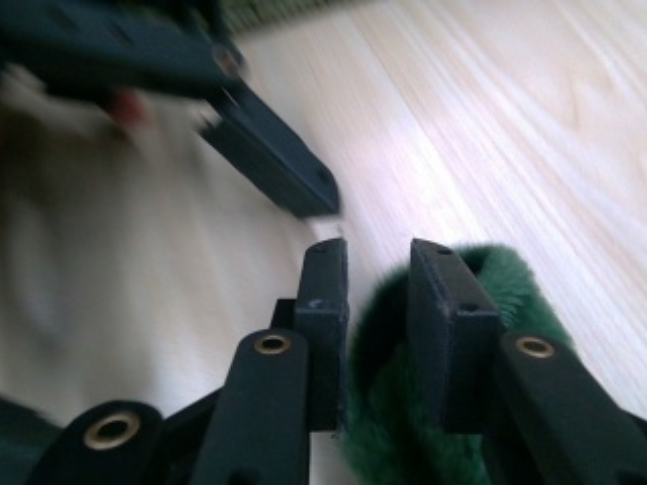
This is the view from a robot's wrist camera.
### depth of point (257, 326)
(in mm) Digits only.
127

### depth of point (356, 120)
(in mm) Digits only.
154

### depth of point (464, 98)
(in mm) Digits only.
155

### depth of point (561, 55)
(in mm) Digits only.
161

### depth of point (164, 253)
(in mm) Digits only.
138

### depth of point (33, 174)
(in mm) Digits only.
154

